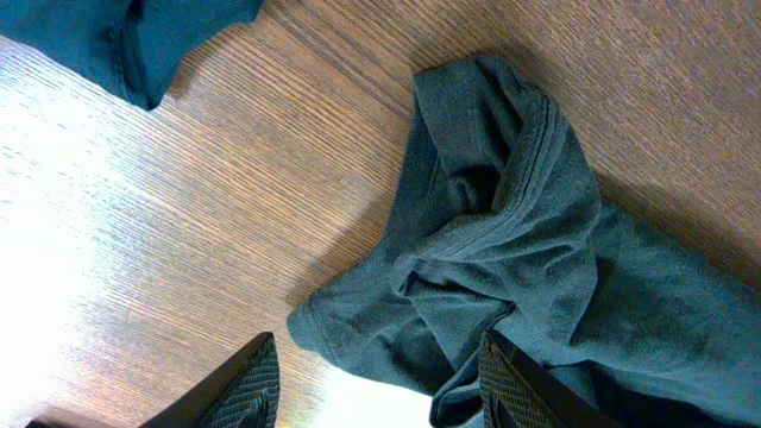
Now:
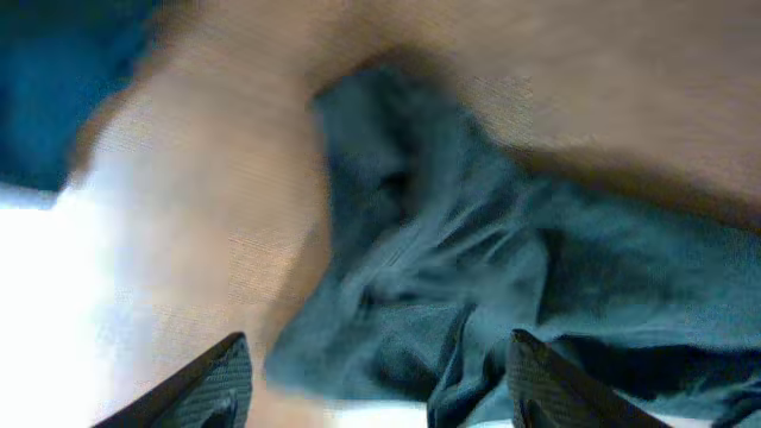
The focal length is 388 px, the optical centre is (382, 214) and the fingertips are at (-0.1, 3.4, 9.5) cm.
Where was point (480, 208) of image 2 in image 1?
[554, 219]
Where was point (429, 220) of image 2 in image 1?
[506, 218]
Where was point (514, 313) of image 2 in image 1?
[550, 327]
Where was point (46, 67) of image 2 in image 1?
out of view
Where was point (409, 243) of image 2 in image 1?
[479, 235]
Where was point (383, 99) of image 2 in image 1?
[496, 90]
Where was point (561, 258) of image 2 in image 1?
[606, 288]
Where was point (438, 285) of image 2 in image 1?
[484, 283]
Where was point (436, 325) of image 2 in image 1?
[467, 319]
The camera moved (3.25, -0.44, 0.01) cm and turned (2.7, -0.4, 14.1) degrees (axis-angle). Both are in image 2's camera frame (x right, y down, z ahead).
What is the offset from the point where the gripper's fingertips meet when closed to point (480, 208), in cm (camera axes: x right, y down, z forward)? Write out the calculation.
Match in image 1: (554, 219)
Lens distortion: small
With the camera's turn undone = (554, 219) rotated by (-2.7, 0.4, -14.1) degrees = (555, 195)
Disparity in x = 555 − 480 = 75 px
Pixels from centre = 555 − 382 = 173 px
Depth = (focal length × move right − pixels from centre × move ahead) ÷ disparity = (388 × 3.25 − 173 × 0.01) ÷ 75 = (1261 − 1.73) ÷ 75 = 1259.27 ÷ 75 = 16.8 cm
Right of the camera = (x − centre x) × depth ÷ focal length = (480 − 382) × 16.8 ÷ 388 = 4.2 cm
Down from the camera = (y − centre y) × depth ÷ focal length = (208 − 214) × 16.8 ÷ 388 = -0.3 cm
From the fingertips = (right, down, depth) − fingertips = (4.2, -0.3, 16.8) − (-0.1, 3.4, 9.5) = (4.3, -3.7, 7.3) cm
Between the fingers? no
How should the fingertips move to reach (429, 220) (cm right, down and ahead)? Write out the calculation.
Match in image 1: (506, 218)
Lens distortion: small
With the camera's turn undone = (506, 218) rotated by (-2.7, 0.4, -14.1) degrees = (508, 205)
Disparity in x = 508 − 429 = 79 px
Pixels from centre = 508 − 382 = 126 px
Depth = (focal length × move right − pixels from centre × move ahead) ÷ disparity = (388 × 3.25 − 126 × 0.01) ÷ 79 = (1261 − 1.26) ÷ 79 = 1259.74 ÷ 79 = 15.9 cm
Right of the camera = (x − centre x) × depth ÷ focal length = (429 − 382) × 15.9 ÷ 388 = 1.9 cm
Down from the camera = (y − centre y) × depth ÷ focal length = (220 − 214) × 15.9 ÷ 388 = 0.2 cm
From the fingertips = (right, down, depth) − fingertips = (1.9, 0.2, 15.9) − (-0.1, 3.4, 9.5) = (2.0, -3.2, 6.4) cm
Between the fingers? no
